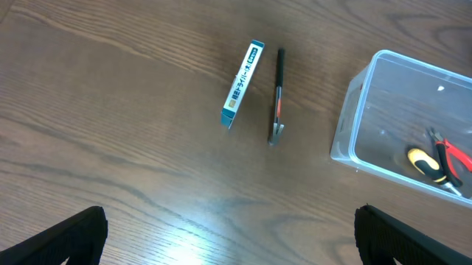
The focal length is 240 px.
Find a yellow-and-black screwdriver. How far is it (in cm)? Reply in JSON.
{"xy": [423, 162], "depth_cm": 42.0}
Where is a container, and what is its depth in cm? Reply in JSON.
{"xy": [408, 96], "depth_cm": 45.8}
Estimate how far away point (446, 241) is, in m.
0.418
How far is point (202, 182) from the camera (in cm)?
41.4
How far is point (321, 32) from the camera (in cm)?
47.8
